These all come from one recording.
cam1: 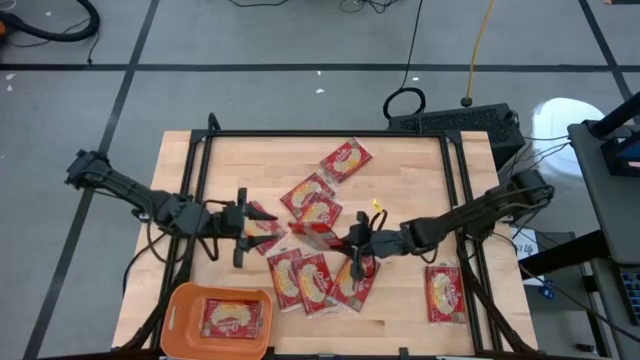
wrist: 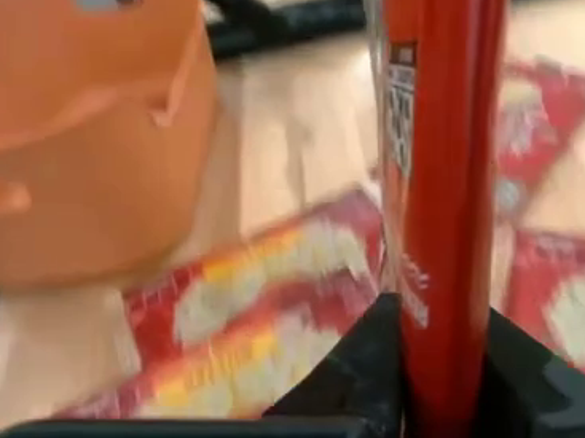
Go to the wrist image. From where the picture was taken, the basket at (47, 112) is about 48.9 cm away.
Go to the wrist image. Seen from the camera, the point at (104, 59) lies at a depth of 49.8 cm.
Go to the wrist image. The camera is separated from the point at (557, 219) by 28.8 cm.
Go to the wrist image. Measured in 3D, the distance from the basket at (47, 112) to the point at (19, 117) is 3.2 cm.
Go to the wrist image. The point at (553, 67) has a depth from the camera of 36.8 cm.
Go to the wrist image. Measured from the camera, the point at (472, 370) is 7.0 cm away.
